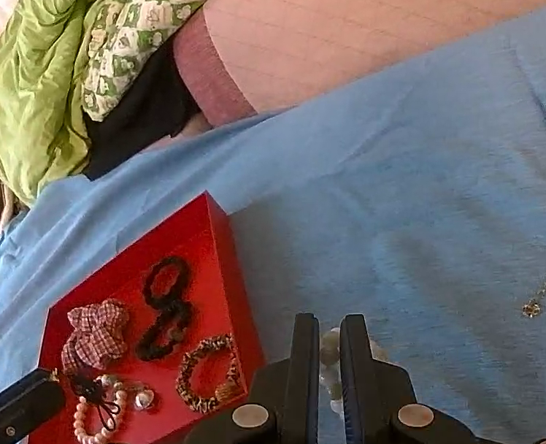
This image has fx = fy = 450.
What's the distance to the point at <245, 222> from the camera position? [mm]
418
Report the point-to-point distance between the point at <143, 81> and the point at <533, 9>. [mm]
556
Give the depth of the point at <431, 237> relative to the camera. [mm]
277
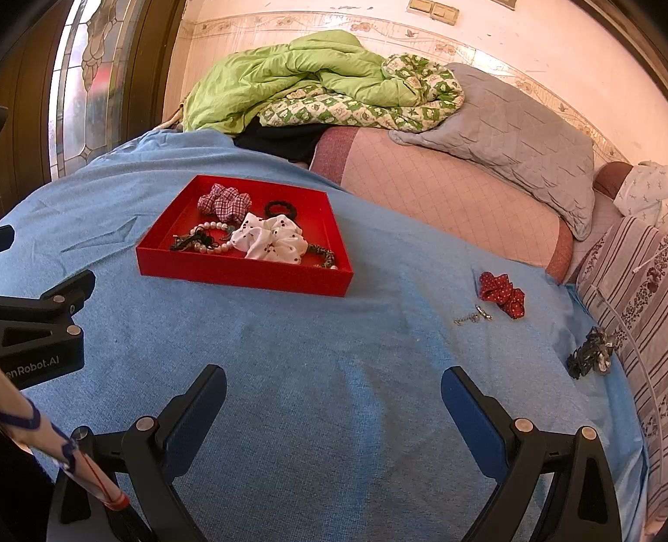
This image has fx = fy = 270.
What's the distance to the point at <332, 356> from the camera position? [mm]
226
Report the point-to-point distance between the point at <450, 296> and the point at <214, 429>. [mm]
339
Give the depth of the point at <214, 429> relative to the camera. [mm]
143
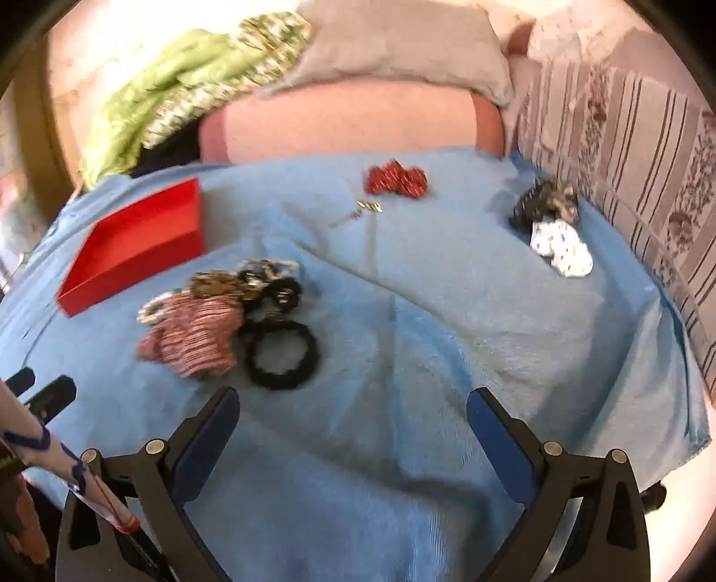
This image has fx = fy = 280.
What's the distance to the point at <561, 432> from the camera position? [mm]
134
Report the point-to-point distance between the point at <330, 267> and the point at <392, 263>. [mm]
59
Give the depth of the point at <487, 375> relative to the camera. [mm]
167
